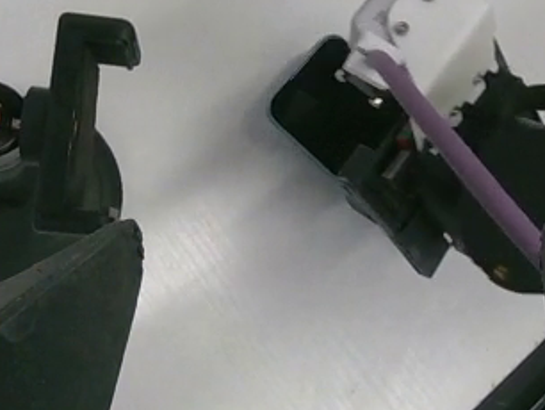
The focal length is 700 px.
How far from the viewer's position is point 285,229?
0.443 metres

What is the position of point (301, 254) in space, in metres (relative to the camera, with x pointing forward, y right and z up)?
(0.444, 0.019, -0.030)

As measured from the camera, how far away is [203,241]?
42.9 cm

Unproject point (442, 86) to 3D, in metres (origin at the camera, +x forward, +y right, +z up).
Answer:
(0.281, 0.070, 0.049)

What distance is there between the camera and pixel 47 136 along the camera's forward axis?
232 millimetres

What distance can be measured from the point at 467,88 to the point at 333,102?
14.8 cm

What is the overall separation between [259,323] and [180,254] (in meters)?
0.063

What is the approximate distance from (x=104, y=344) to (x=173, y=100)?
0.317 m

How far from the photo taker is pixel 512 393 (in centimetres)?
47.0

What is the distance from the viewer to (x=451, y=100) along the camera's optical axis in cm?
29.9

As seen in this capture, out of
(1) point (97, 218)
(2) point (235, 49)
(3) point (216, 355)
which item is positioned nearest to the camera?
(1) point (97, 218)

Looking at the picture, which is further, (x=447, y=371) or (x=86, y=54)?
(x=447, y=371)

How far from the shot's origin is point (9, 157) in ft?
0.807

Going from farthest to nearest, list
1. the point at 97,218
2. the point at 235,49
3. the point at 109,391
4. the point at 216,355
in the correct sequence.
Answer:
1. the point at 235,49
2. the point at 216,355
3. the point at 97,218
4. the point at 109,391

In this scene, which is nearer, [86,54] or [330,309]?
[86,54]

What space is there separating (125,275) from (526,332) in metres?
0.401

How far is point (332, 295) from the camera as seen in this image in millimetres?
445

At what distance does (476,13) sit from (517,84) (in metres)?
0.064

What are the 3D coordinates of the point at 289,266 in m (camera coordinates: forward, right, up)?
(0.441, 0.011, -0.038)

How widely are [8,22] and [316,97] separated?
187 mm

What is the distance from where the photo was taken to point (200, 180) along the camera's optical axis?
43.4 centimetres

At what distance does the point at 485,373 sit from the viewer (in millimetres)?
466
